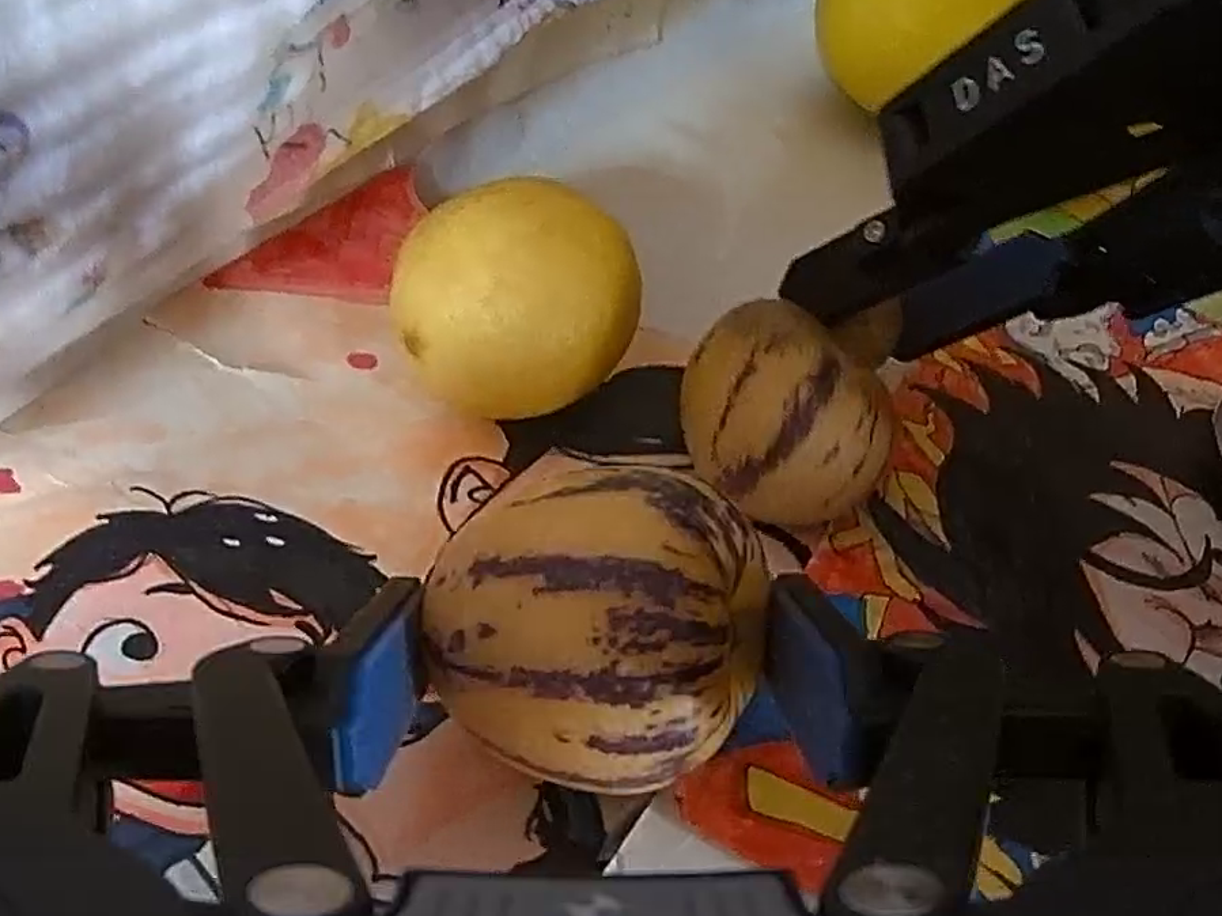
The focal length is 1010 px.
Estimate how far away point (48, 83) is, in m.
0.13
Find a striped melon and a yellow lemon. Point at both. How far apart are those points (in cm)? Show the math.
Striped melon: pixel (598, 610), depth ≈ 12.9 cm
Yellow lemon: pixel (515, 286), depth ≈ 21.6 cm
Gap across the image ≈ 5.1 cm
Depth gap = 21.6 − 12.9 = 8.7 cm
Distance = √(gap across the image² + depth gap²) = √(5.1² + 8.7²) = 10.1 cm
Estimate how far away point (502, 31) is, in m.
0.26
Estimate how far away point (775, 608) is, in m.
0.14
